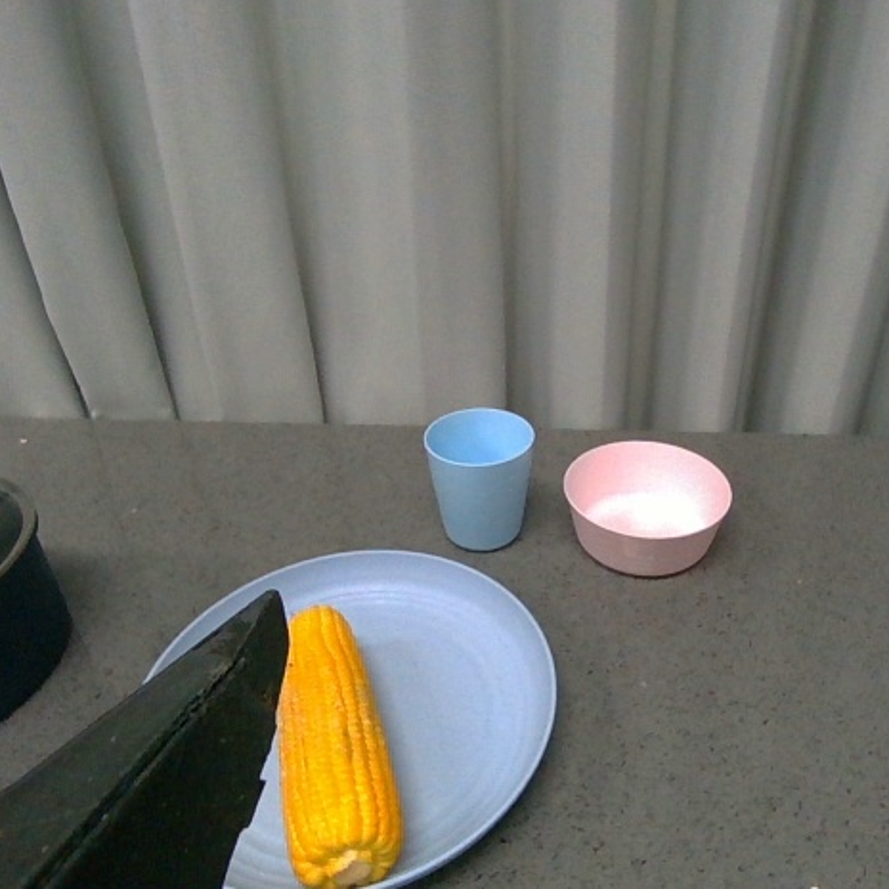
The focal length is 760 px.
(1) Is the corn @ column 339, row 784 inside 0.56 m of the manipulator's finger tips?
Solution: yes
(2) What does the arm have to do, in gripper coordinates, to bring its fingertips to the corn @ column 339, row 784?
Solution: 0.091 m left, then 0.231 m down, then 0.138 m forward
